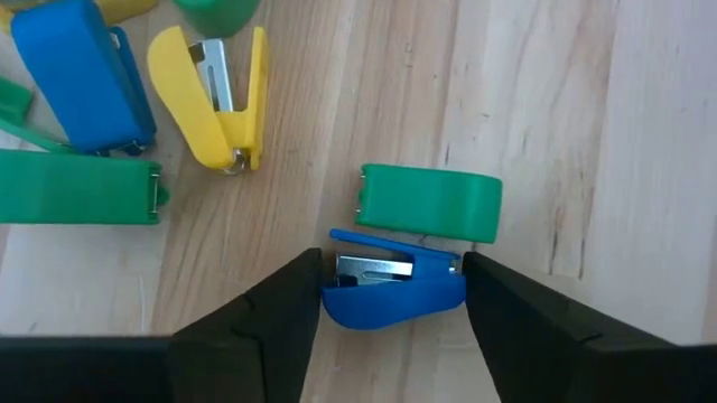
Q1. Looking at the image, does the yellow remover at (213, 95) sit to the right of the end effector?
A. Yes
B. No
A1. B. No

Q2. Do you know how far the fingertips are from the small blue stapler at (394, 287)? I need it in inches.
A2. 0.6 in

